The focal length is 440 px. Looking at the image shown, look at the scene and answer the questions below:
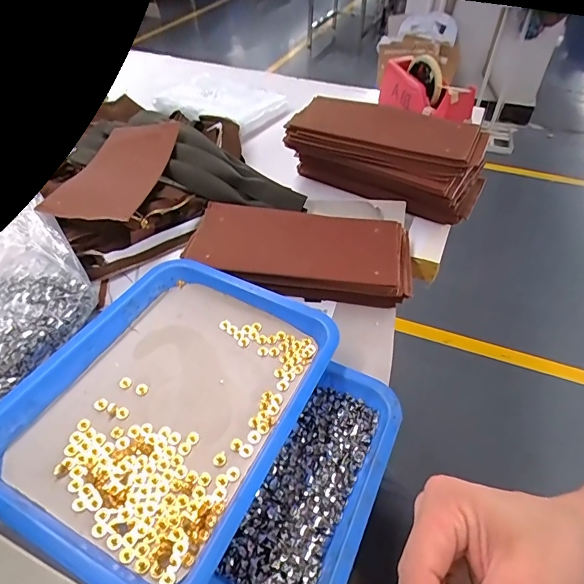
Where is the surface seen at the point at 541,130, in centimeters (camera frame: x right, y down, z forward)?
(141.2, -91.5, 245.9)

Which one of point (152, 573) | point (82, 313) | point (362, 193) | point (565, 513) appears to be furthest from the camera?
point (362, 193)

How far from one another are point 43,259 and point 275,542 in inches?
14.96

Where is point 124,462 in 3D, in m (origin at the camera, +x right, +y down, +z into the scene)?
(-0.136, 0.139, 0.355)

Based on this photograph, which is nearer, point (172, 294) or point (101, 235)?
point (172, 294)

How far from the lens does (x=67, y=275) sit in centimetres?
47.5

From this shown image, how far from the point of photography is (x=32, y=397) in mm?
373

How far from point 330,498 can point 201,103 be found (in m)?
0.72

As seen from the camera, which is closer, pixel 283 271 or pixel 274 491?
pixel 274 491

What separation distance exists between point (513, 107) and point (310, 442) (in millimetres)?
2487

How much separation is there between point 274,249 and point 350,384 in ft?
0.68

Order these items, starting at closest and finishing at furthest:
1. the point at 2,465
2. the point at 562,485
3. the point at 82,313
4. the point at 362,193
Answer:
the point at 2,465, the point at 82,313, the point at 362,193, the point at 562,485

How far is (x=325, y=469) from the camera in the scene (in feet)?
1.26

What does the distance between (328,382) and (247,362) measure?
8.3cm

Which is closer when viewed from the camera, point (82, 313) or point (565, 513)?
point (565, 513)

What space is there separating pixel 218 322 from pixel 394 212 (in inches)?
11.37

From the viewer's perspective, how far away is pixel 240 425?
0.38 m

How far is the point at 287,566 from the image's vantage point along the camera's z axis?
1.087 ft

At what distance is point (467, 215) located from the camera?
23.16 inches

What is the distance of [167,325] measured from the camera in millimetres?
458

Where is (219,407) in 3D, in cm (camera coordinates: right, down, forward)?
(-6.5, 10.5, 39.4)

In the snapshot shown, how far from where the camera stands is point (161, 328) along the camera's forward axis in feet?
1.49

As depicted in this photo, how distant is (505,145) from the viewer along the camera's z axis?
224.3cm
